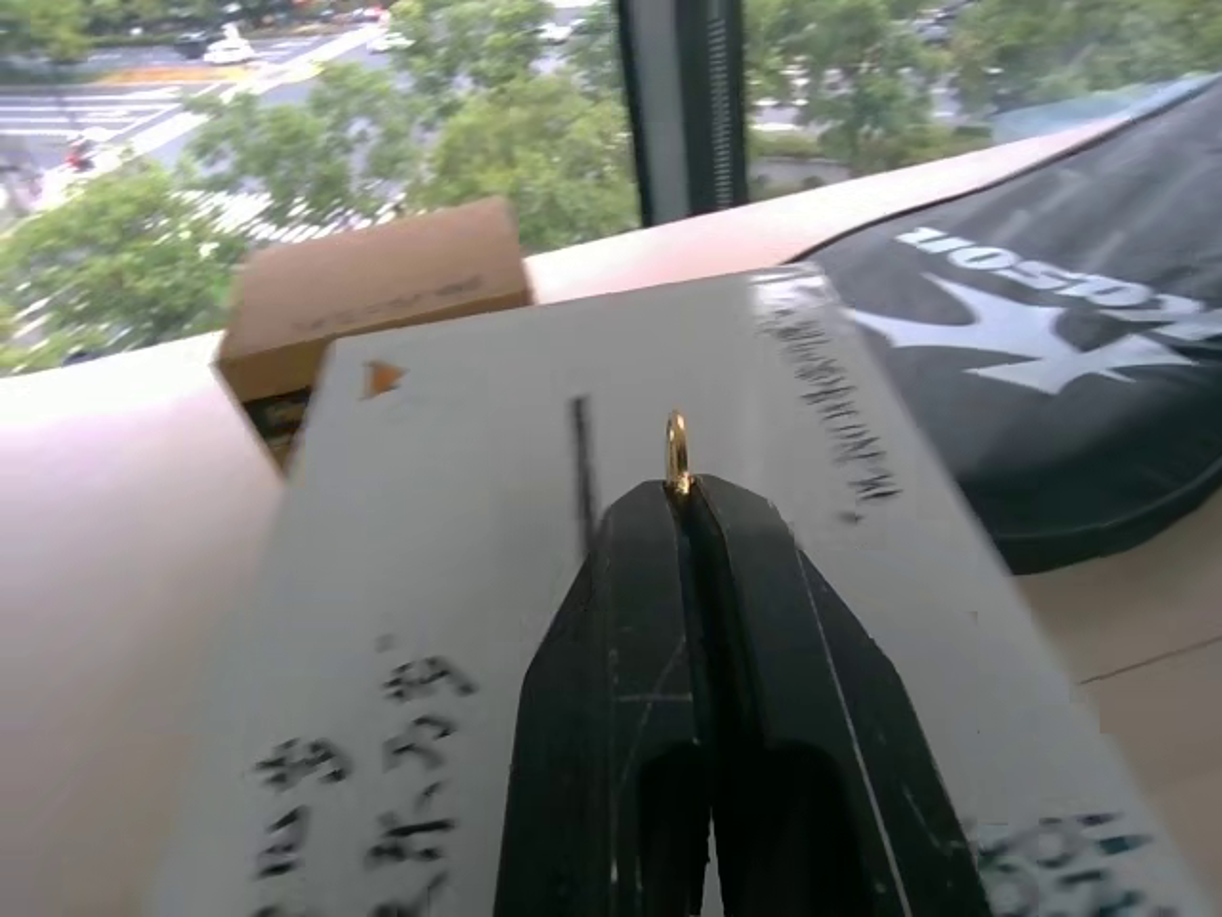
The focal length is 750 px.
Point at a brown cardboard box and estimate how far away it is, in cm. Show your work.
Pixel: (440, 266)
Edge pixels: (229, 386), (506, 203)
Apparent size = √((506 - 229)² + (386 - 203)²) = 332 px
Real size ≈ 15.0 cm
Distance = focal length · real size / apparent size = 750 · 15.0 / 332 = 33.9 cm
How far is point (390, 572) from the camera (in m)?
0.130
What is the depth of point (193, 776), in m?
0.108
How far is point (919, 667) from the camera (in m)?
0.104
